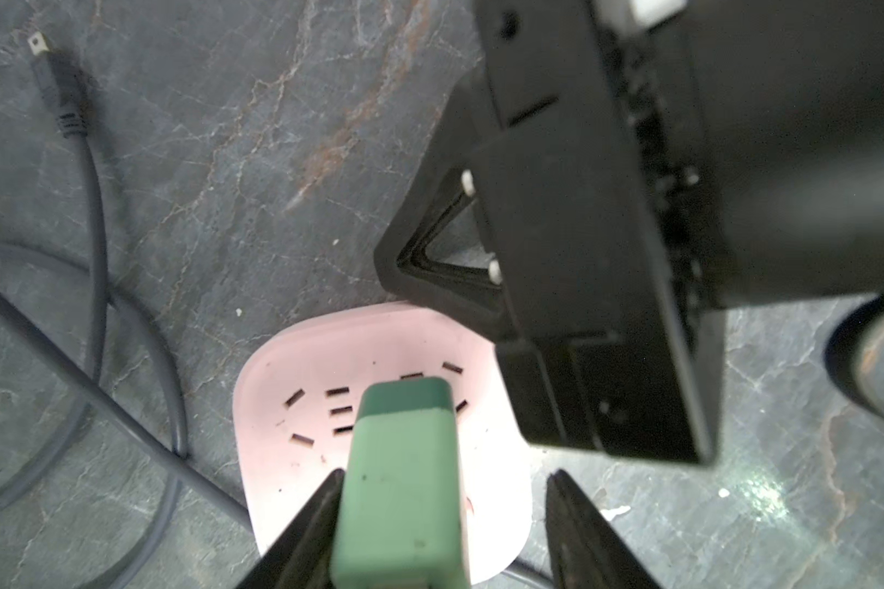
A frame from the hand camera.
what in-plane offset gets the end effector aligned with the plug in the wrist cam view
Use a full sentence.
The horizontal and vertical correction to target the plug is 5 inches to the left and 4 inches up.
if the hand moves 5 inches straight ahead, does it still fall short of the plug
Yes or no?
no
